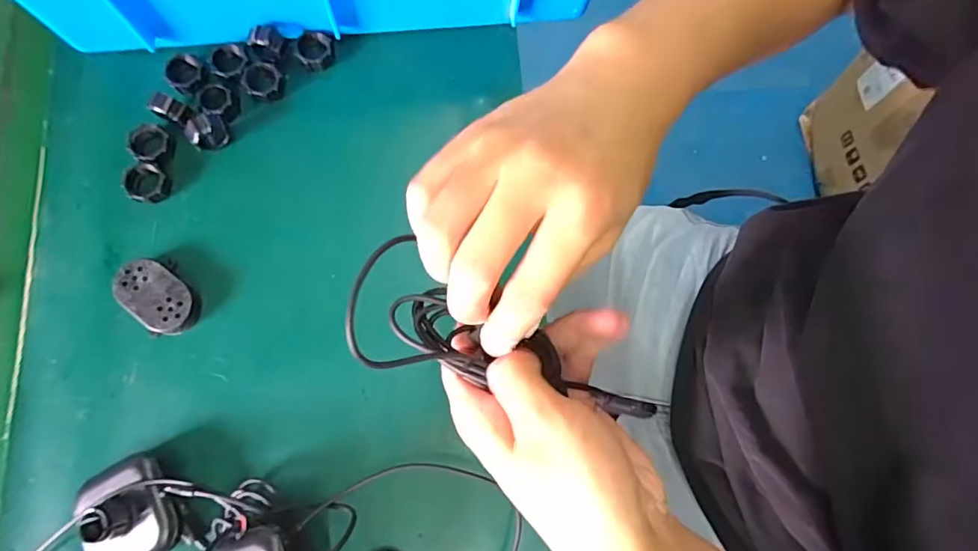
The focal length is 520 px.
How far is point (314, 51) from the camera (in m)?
0.38
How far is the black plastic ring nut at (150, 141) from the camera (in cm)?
35.9
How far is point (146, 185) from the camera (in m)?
0.35
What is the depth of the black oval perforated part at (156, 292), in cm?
33.7
